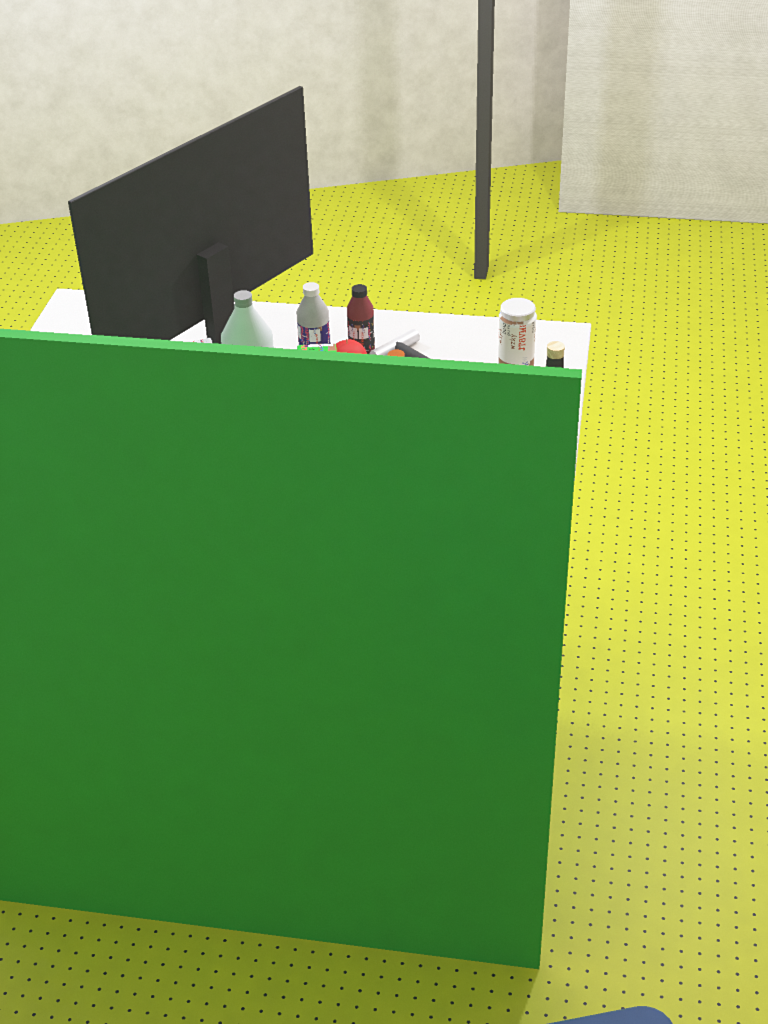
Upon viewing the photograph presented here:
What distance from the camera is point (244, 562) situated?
7.033 feet

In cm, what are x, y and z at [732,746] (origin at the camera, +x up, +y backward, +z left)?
(-48.6, -305.6, -72.2)

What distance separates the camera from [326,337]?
2.776 m

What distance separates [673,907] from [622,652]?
2.212 feet

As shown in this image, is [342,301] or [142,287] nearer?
[142,287]

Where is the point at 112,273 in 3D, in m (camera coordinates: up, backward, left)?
(0.400, -2.476, 0.456)

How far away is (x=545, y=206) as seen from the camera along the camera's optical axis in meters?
4.900

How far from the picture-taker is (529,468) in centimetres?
195.1

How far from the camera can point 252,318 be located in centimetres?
245.7

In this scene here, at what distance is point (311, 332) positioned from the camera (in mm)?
2755

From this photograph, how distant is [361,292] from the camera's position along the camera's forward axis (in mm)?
2776

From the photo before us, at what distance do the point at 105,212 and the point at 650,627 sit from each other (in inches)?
62.72

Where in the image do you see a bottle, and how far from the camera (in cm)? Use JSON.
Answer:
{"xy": [361, 318], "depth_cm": 279.9}

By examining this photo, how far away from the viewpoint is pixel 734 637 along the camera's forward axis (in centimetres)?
330.4

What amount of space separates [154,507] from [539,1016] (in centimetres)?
117.7

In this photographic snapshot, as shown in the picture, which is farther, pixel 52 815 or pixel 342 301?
pixel 342 301

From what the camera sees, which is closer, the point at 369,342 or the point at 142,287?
the point at 142,287

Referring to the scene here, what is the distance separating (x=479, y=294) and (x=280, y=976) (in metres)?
2.400
